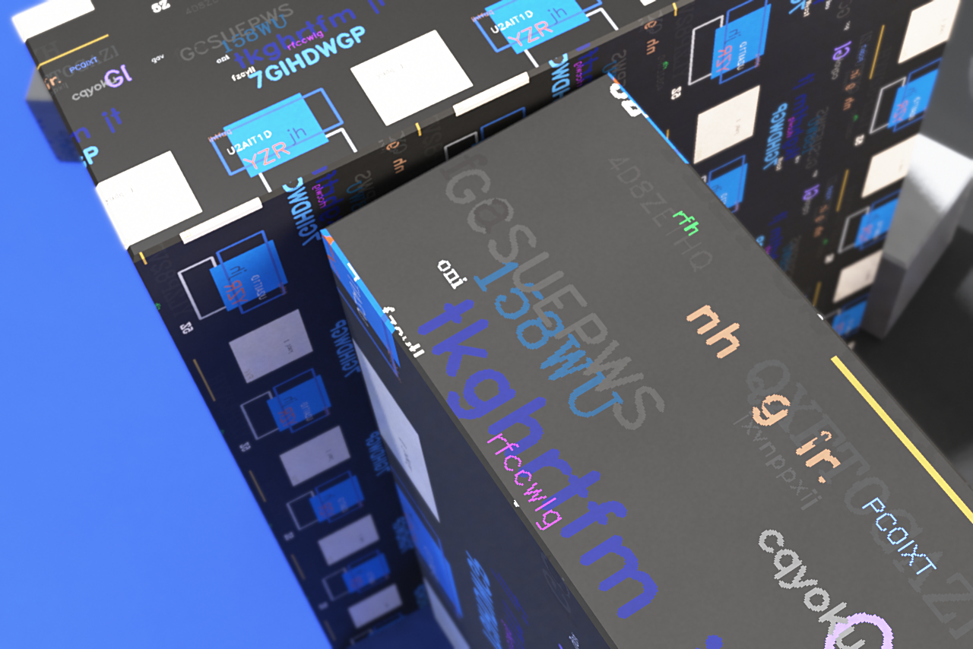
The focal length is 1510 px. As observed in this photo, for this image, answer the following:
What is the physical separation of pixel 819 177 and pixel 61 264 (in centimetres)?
27.1

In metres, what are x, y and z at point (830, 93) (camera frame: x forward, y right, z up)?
(0.314, 0.072, 0.048)

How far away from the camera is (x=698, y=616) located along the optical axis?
216 millimetres

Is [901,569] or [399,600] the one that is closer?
[901,569]

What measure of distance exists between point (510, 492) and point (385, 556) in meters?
0.170

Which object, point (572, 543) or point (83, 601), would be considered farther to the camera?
point (83, 601)

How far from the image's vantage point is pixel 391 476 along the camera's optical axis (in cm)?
35.5

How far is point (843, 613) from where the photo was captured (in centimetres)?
21.5

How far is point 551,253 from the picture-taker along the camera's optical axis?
0.813 feet

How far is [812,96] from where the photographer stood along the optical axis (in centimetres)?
31.1

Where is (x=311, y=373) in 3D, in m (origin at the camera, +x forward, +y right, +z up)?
(0.299, -0.035, -0.010)

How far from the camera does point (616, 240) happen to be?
0.815 ft

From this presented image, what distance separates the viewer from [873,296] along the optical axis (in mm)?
452

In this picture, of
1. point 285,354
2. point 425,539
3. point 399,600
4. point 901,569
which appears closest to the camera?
point 901,569

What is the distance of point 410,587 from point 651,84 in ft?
0.624

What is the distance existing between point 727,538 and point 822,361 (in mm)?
33

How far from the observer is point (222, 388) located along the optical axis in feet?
0.943

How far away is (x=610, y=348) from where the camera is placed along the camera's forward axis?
239 millimetres

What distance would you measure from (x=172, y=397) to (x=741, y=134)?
0.233 meters

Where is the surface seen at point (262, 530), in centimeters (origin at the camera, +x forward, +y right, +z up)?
(45.1, -6.7, -6.2)

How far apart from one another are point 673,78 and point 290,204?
0.253 feet

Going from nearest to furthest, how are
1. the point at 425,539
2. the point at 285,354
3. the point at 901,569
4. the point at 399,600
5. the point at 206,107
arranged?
the point at 901,569
the point at 206,107
the point at 285,354
the point at 425,539
the point at 399,600
